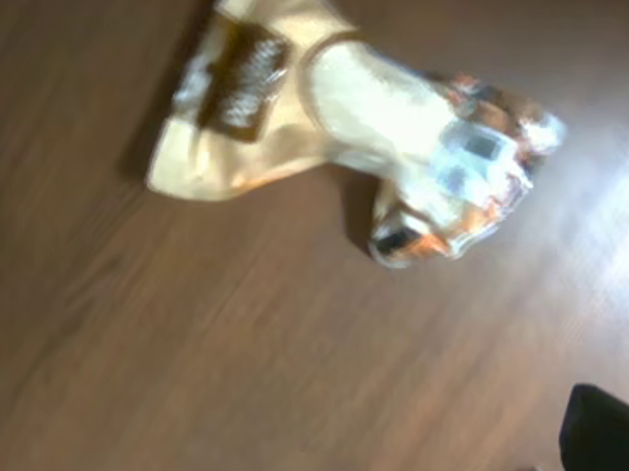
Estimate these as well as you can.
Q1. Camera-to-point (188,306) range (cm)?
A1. It's roughly 36.7 centimeters from the lens.

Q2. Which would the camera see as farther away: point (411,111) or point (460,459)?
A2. Point (460,459) sits farther back.

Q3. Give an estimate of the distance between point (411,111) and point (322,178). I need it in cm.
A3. Just about 6.9 centimeters.

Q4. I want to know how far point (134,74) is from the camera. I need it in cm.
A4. I'd say 34.1 centimeters.

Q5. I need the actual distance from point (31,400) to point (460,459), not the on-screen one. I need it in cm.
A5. I'd say 29.8 centimeters.

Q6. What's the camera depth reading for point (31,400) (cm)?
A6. The depth is 37.1 centimeters.

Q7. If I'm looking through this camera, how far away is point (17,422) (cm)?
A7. I'd say 37.3 centimeters.

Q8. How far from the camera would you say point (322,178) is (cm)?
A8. Maybe 35.9 centimeters.

